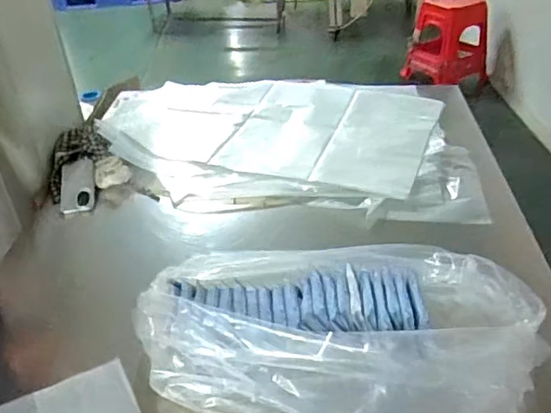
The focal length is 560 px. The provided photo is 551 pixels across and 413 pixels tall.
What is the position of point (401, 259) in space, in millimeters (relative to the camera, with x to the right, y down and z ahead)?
(225, 96, 995)

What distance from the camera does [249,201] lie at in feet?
4.361

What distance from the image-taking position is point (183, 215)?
1.315 metres

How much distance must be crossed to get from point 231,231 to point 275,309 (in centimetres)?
37.8

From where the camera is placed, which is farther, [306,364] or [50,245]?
[50,245]

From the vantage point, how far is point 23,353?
1.117 metres

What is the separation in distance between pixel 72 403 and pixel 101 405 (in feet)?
0.171

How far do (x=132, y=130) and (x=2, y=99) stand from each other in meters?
0.377

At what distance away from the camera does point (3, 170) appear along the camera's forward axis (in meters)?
1.321

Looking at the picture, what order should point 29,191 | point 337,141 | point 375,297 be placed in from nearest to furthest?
1. point 375,297
2. point 29,191
3. point 337,141

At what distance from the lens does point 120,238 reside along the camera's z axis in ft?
4.207

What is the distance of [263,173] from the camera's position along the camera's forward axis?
55.38 inches

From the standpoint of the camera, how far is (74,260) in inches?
49.35

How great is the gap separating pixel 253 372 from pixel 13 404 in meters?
0.387

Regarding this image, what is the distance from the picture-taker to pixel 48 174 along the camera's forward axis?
138.6cm

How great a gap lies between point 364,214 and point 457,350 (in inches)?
18.96

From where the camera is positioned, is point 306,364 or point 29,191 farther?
point 29,191

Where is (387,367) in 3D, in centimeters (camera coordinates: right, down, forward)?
(16.4, 23.6, 81.5)

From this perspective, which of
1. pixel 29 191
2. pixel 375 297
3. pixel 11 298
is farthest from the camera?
pixel 29 191

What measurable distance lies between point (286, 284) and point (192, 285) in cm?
16.9

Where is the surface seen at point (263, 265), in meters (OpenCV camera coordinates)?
(-0.022, 0.108, 1.023)

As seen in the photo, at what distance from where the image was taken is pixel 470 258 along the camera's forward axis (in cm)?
96.5

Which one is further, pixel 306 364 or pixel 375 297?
pixel 375 297
